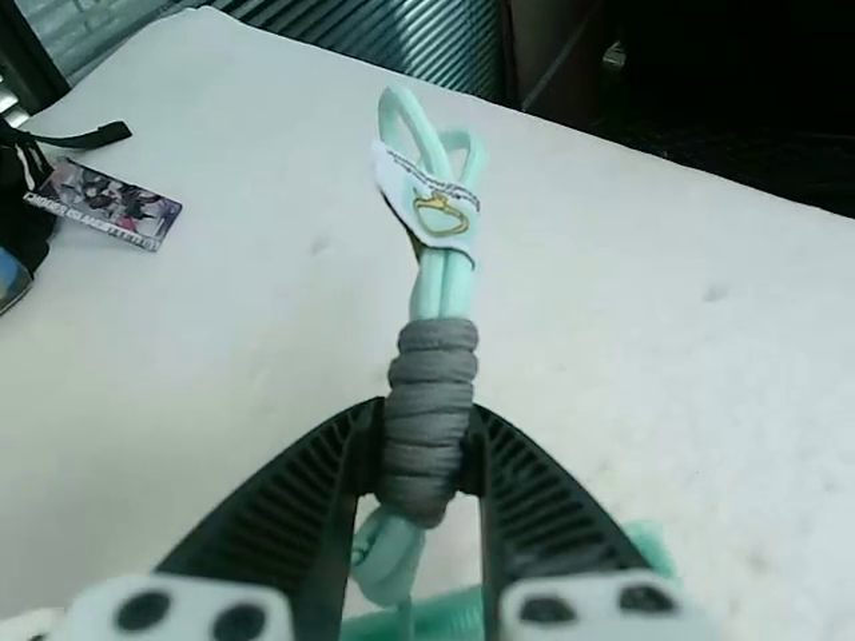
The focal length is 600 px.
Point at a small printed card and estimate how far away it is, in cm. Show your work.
Position in the image: (123, 210)
Endpoints: (93, 227), (112, 178)
Span in pixels = sqrt((112 - 93)^2 + (227 - 178)^2) = 53 px
Physical span ≈ 4.0 cm
Distance from the camera = focal length * physical span / span in pixels = 600 * 4.0 / 53 = 45.3 cm
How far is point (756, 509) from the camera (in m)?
0.322
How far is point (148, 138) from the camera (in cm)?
51.4
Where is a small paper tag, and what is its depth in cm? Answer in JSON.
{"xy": [437, 210], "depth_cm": 14.4}
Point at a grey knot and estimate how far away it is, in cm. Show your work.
Position in the image: (434, 367)
Endpoints: (414, 521), (439, 318)
Span in pixels = sqrt((439 - 414)^2 + (521 - 318)^2) = 205 px
Physical span ≈ 4.4 cm
Distance from the camera = focal length * physical span / span in pixels = 600 * 4.4 / 205 = 12.9 cm
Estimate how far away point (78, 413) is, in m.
0.380
